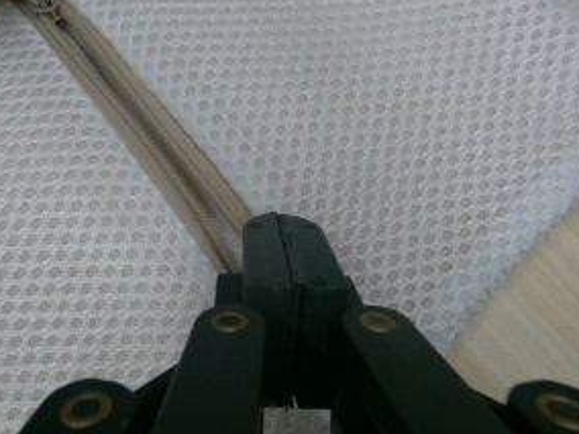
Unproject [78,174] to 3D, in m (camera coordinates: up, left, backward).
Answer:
(0.012, 0.058, -0.116)

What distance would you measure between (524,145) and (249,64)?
0.256ft

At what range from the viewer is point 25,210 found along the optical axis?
4.44 inches

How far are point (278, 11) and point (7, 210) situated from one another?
9.6 centimetres

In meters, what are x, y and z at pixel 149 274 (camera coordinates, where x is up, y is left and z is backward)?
(-0.015, 0.036, -0.110)

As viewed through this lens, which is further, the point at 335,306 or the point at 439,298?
the point at 439,298

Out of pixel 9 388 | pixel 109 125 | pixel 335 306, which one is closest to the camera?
pixel 335 306

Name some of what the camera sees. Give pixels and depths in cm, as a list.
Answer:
- zipper [135,94]: 12.3 cm

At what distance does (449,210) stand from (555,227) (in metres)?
0.03

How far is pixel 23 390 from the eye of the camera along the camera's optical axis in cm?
10.1

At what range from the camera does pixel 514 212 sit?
122 mm

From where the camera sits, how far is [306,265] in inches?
3.12

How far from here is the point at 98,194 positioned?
0.12 m

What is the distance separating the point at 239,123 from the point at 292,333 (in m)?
0.07

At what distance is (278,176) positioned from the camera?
0.394 ft

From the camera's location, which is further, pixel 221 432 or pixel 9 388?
pixel 9 388

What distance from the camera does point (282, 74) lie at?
0.13 meters

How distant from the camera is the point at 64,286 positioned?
10.9 centimetres
